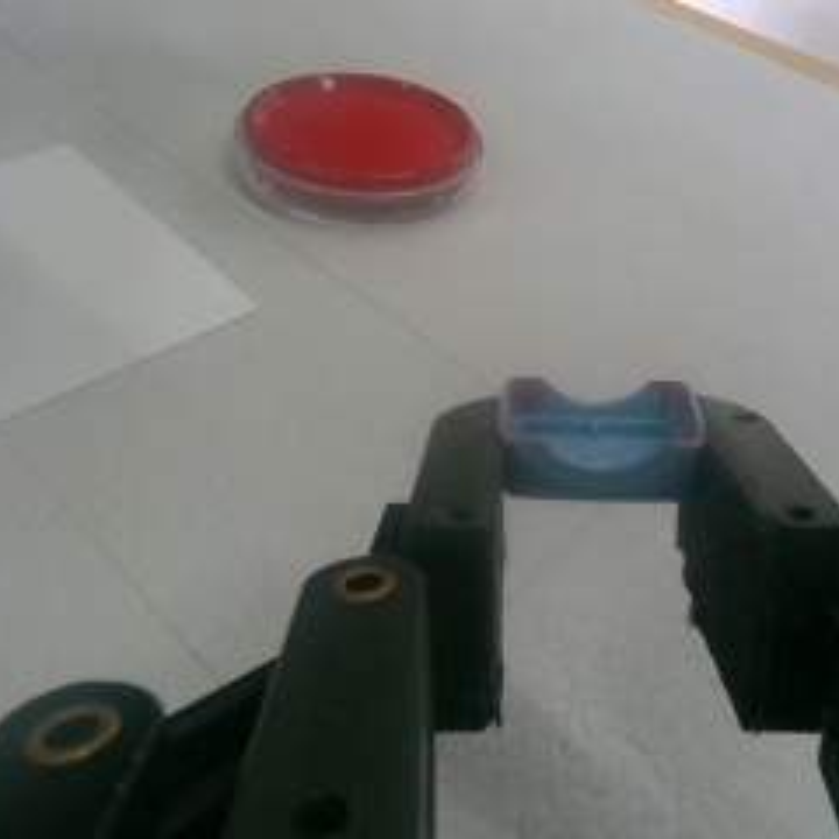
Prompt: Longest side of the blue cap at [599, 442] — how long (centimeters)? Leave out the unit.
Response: 2

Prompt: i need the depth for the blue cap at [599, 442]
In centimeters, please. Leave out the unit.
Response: 8

